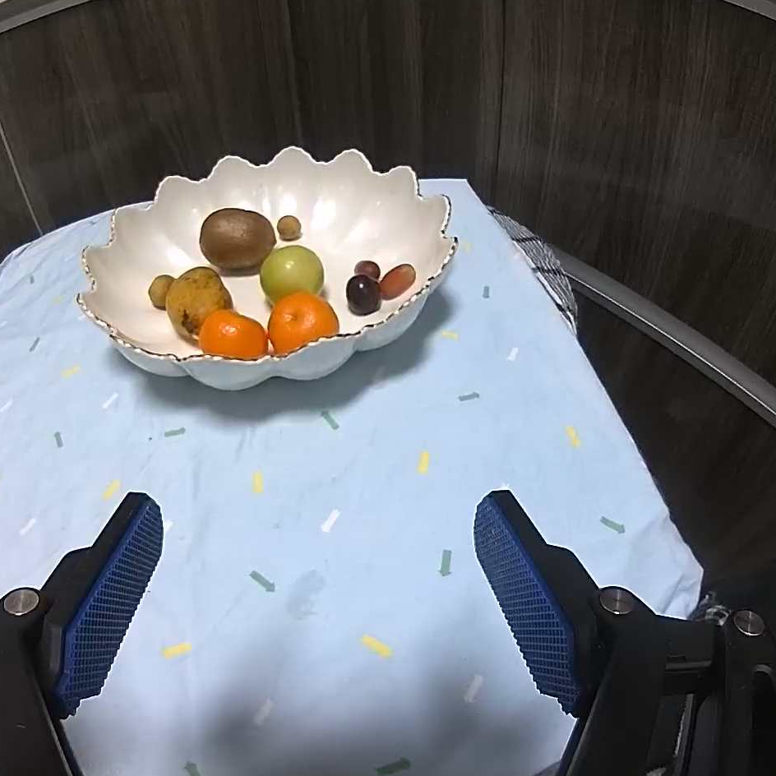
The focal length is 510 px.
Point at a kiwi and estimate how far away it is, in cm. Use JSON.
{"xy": [234, 238], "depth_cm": 39.7}
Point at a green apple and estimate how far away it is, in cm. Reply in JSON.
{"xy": [289, 268], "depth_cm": 35.3}
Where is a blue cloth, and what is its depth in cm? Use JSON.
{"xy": [353, 706], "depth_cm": 19.0}
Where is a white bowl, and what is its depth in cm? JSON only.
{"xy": [353, 212], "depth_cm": 44.2}
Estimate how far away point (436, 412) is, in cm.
30.7
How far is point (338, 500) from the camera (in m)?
0.27
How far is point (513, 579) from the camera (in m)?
0.09
